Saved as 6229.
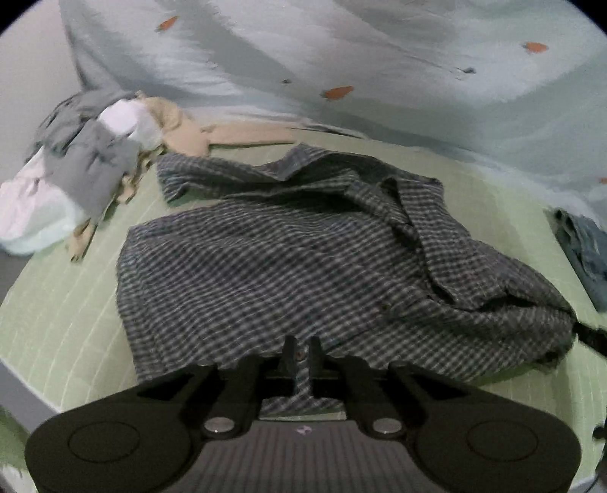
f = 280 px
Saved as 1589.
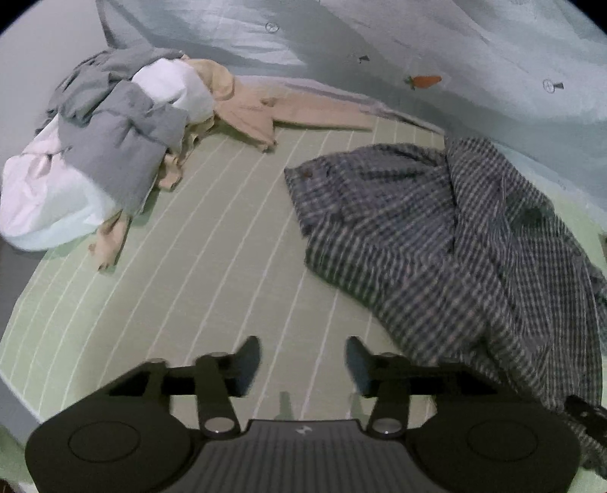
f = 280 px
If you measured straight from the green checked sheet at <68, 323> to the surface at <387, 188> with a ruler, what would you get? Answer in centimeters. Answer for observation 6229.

49.0

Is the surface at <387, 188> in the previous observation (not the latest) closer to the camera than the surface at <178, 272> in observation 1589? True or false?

False.

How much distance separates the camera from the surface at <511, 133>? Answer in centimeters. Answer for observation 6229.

47.2

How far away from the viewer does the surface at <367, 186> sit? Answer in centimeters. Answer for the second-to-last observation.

38.8

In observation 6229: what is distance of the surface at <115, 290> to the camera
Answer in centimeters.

31.1

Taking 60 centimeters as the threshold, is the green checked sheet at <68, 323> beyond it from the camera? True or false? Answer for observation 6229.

False.

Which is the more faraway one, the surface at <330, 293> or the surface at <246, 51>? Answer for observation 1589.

surface at <246, 51>

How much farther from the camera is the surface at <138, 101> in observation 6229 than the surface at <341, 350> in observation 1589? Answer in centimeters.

18.7

